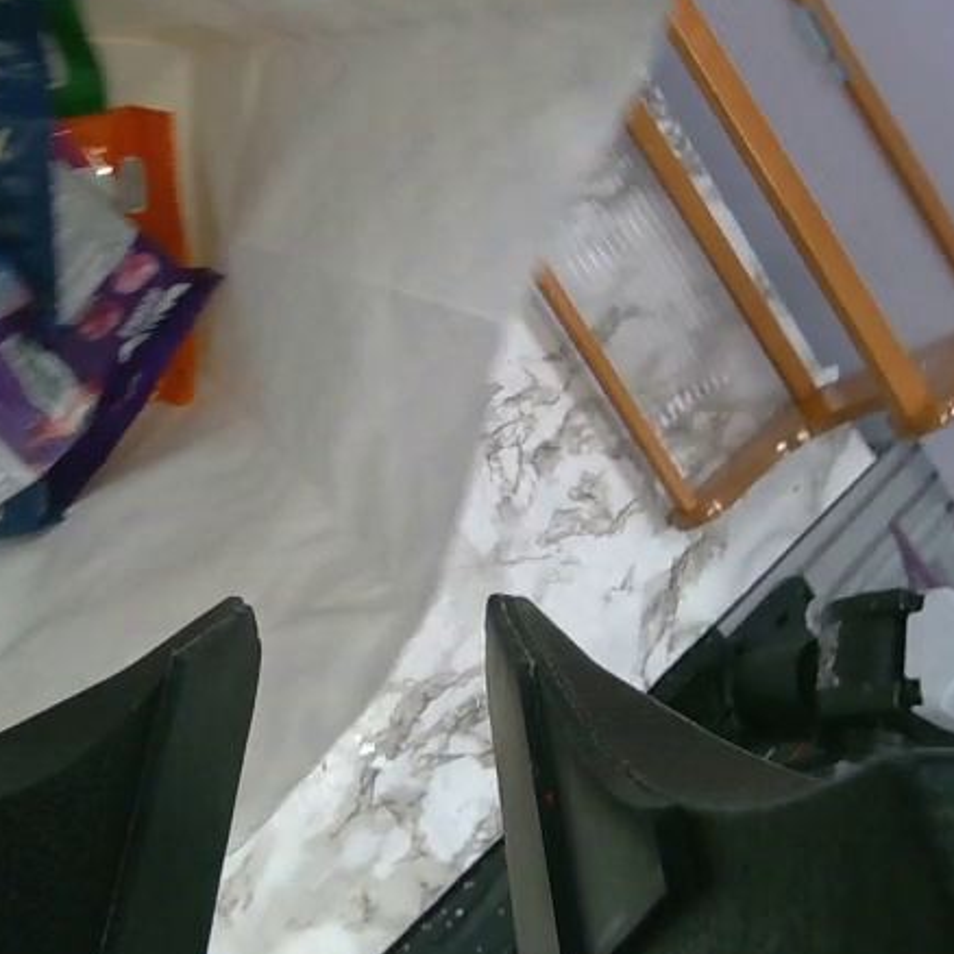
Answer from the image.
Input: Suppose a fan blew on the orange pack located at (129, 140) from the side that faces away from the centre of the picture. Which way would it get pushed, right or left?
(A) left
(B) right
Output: B
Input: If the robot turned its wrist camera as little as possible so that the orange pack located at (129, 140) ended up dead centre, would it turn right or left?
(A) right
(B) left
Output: B
